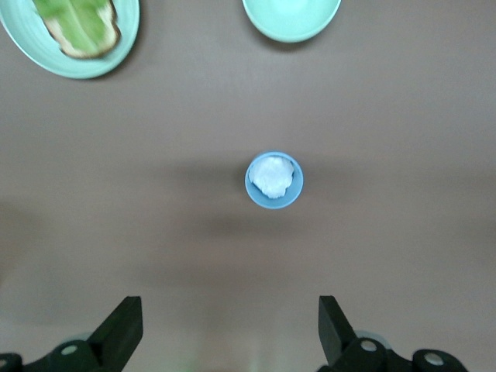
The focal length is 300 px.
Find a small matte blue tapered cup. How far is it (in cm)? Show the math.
Location: (293, 191)
Edge pixels: (245, 180), (303, 180)
Size in pixels = 303 − 245 = 58 px
Physical size ≈ 8.8 cm
Depth = focal length × physical size ÷ size in pixels = 300 × 8.8 ÷ 58 = 45.5 cm
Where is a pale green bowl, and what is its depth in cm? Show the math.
Location: (288, 21)
Edge pixels: (251, 21), (329, 21)
Size in pixels = 329 − 251 = 78 px
Physical size ≈ 10.5 cm
Depth = focal length × physical size ÷ size in pixels = 300 × 10.5 ÷ 78 = 40.4 cm
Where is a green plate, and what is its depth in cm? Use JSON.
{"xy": [23, 23], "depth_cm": 43.9}
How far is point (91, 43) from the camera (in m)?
0.425
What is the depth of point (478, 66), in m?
0.466
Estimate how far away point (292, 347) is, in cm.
61.2
